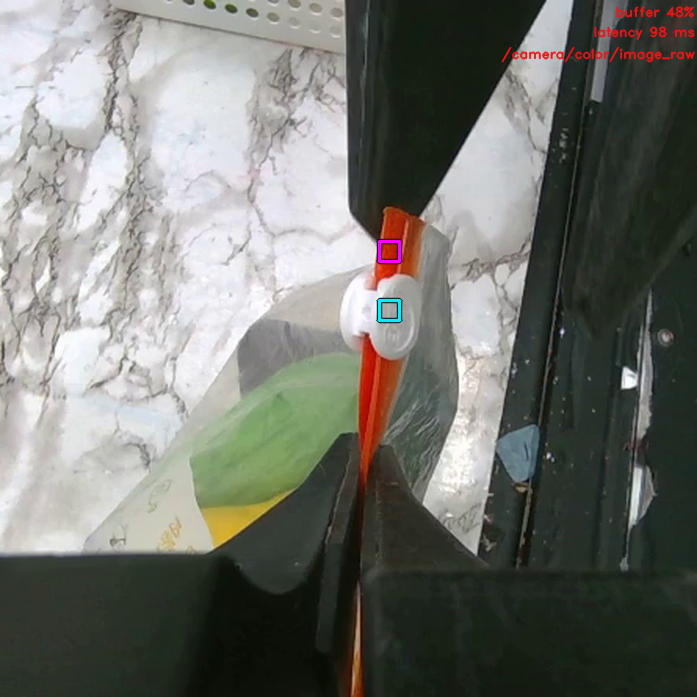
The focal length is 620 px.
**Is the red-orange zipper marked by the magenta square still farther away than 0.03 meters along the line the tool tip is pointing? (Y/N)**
N.

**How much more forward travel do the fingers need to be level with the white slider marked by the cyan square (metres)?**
0.006

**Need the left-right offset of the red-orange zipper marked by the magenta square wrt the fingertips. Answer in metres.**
right: 0.007

